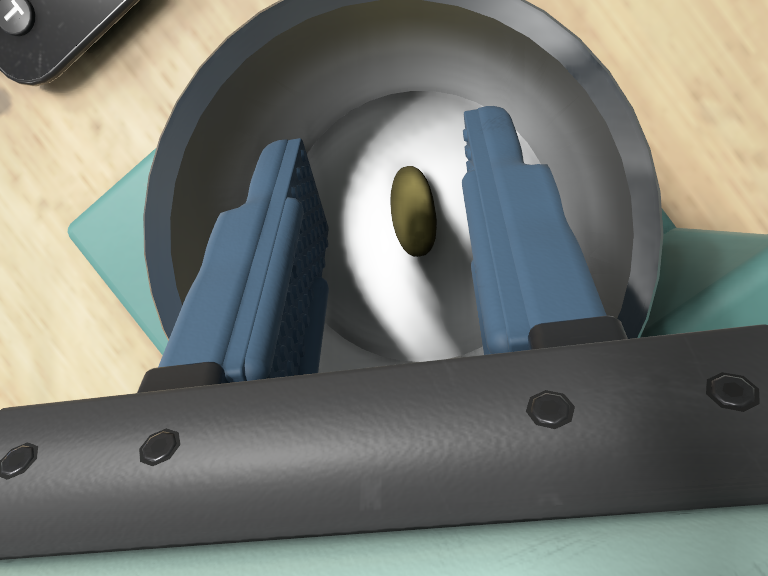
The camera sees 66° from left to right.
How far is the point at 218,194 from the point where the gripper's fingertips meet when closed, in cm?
4.9

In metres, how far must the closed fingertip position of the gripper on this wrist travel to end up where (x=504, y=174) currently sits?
0.044

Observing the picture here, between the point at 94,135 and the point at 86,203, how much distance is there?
3.4cm

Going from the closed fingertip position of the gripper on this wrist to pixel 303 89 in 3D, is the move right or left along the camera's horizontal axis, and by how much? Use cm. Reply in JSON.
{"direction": "left", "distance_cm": 2.5}

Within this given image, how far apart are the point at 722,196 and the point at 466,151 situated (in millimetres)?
185

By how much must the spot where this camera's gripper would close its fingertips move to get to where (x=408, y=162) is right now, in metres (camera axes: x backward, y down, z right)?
(-0.074, -0.019, 0.008)

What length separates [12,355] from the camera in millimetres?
312

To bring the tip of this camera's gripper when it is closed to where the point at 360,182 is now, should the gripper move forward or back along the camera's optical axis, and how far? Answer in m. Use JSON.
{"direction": "forward", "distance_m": 0.077}

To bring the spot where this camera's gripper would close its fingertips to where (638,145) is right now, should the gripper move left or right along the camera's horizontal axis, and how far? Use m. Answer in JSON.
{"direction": "right", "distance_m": 0.050}

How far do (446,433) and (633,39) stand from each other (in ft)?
0.830

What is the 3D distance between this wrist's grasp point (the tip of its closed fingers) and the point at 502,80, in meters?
0.047

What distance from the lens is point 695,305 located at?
0.147m

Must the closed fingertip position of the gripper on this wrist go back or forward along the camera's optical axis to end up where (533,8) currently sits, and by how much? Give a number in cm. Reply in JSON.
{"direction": "back", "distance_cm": 3.1}

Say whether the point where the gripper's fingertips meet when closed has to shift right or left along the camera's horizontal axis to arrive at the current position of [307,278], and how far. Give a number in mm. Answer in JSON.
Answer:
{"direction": "left", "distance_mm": 19}

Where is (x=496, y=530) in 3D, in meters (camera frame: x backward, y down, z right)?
(-0.054, 0.022, 0.010)

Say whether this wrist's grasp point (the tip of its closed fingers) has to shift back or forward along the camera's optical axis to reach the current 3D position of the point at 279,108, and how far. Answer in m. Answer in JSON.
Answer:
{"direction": "forward", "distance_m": 0.020}

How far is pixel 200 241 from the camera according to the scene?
0.155 metres

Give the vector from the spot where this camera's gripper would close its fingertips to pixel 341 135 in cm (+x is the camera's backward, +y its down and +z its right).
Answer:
(-7.6, -2.9, -1.8)

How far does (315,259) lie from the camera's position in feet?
0.466

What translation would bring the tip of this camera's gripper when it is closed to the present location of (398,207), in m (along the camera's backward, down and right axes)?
(-0.060, 0.000, 0.003)
